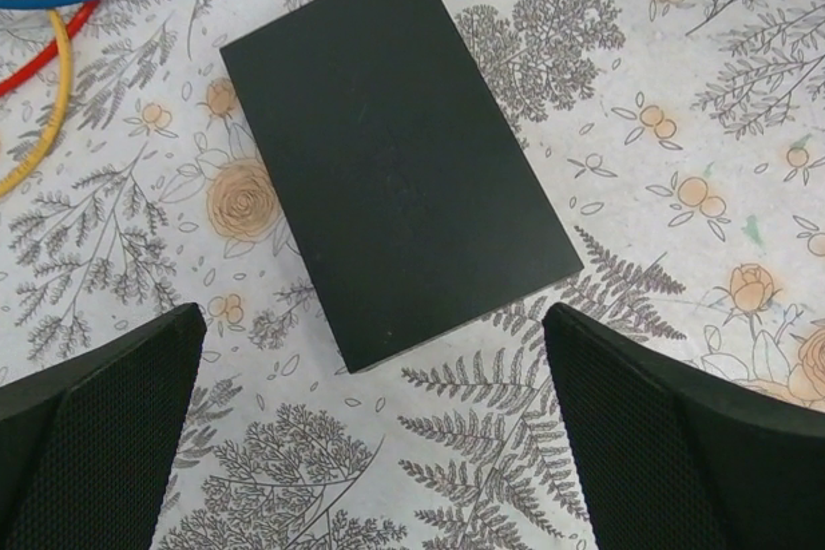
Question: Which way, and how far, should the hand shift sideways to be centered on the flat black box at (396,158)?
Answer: Right by 7 mm

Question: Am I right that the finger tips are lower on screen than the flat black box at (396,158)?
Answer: Yes

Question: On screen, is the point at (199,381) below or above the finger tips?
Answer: Below

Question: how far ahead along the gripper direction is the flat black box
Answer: 96 mm

